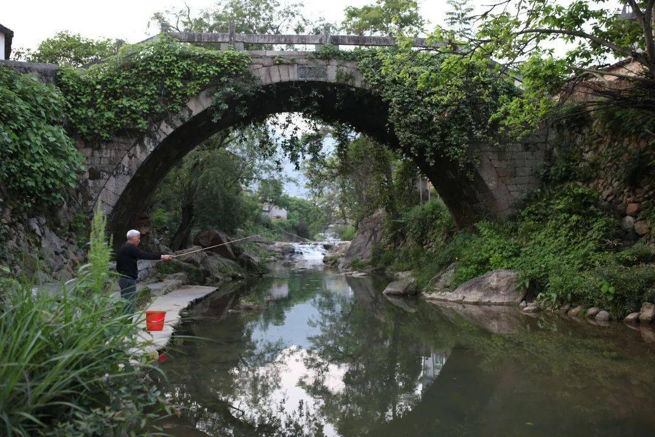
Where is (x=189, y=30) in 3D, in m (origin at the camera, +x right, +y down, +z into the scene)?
(-5.32, -7.23, 19.91)

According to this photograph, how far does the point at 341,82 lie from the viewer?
398 inches

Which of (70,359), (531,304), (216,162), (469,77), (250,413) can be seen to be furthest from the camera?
(216,162)

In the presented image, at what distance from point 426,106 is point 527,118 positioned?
2.88m

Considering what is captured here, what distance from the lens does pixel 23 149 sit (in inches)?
280

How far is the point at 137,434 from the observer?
268 cm

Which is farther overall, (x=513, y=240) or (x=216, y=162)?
(x=216, y=162)

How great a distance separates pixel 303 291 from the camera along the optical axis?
38.3ft

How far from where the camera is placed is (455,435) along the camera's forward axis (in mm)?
3170

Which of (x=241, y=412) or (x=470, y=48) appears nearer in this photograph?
(x=241, y=412)

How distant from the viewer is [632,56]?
594 cm

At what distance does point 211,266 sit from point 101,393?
12.0 meters

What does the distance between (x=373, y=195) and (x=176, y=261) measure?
22.8 ft

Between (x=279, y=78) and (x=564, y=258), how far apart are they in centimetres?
602

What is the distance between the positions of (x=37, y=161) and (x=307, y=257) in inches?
883

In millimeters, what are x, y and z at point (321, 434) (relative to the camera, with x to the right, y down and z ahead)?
(-40, 1372, 3279)

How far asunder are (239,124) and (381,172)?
224 inches

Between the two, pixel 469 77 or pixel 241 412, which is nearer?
pixel 241 412

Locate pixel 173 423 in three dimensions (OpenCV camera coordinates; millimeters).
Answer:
(-996, 1326, 3348)

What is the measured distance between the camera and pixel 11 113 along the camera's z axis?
22.5 ft

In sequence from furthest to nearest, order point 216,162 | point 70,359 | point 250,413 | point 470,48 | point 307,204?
point 307,204 → point 216,162 → point 470,48 → point 250,413 → point 70,359

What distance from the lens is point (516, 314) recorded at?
759cm

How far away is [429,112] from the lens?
32.6ft
